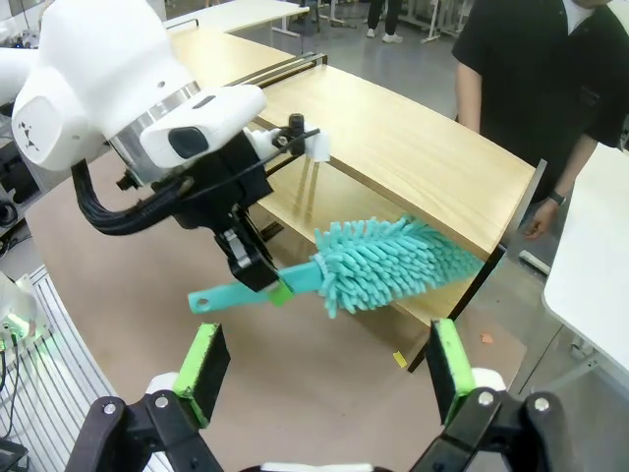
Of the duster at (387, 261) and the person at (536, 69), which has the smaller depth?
The duster, it seems.
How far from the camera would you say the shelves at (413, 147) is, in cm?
42.5 centimetres, roughly.
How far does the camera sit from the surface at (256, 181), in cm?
I'd estimate 28.5 centimetres.
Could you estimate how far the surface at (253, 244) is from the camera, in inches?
11.7 inches.
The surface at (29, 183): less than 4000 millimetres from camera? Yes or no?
yes
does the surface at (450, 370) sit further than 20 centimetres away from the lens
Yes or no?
no
